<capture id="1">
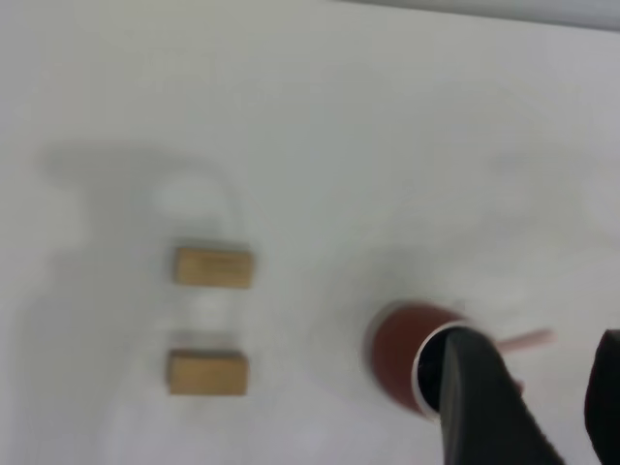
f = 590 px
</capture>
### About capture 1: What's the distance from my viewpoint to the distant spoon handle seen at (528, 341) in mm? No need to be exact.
571 mm

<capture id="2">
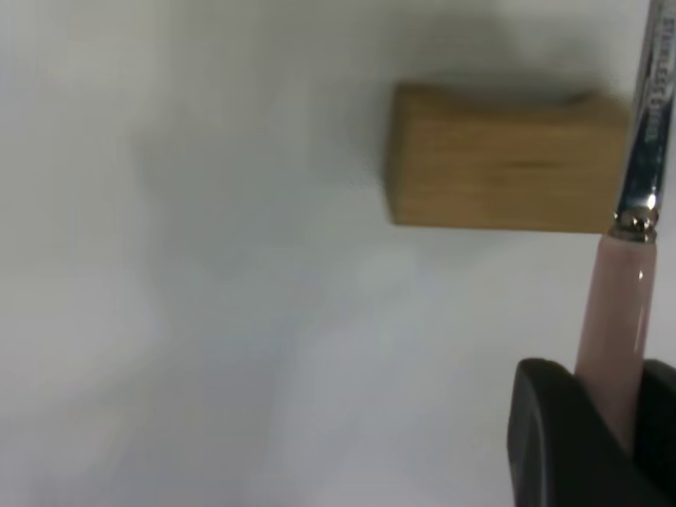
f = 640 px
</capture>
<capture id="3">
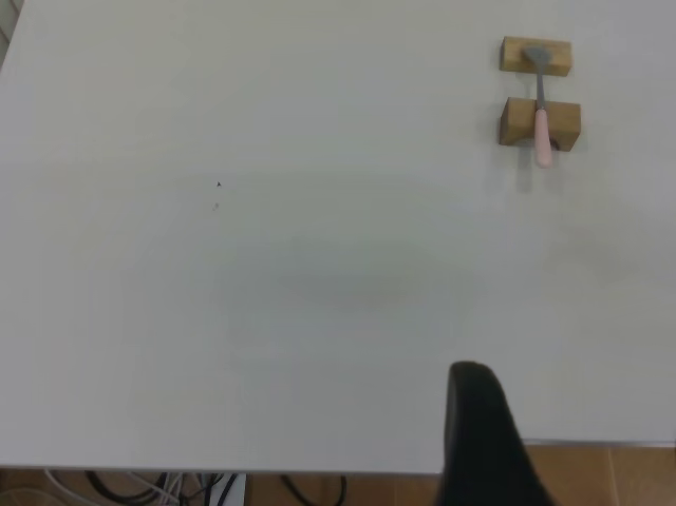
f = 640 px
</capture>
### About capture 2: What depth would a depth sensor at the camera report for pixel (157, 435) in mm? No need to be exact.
237 mm

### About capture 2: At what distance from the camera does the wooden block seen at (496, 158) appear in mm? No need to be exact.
151 mm

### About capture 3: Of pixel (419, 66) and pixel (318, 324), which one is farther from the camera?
pixel (419, 66)

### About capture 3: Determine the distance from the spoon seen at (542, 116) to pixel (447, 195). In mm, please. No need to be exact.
98 mm

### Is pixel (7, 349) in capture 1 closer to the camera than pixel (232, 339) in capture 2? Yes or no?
no

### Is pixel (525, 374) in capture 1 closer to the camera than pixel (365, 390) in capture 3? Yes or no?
no

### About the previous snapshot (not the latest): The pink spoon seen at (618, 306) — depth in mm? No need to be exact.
107 mm

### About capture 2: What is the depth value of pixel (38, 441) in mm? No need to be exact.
235 mm

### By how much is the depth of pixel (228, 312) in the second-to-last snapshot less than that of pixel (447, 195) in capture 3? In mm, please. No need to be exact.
336 mm

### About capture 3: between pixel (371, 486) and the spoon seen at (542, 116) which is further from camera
pixel (371, 486)

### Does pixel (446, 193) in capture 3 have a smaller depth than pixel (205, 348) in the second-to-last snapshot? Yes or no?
no

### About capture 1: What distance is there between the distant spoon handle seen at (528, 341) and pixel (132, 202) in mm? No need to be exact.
384 mm

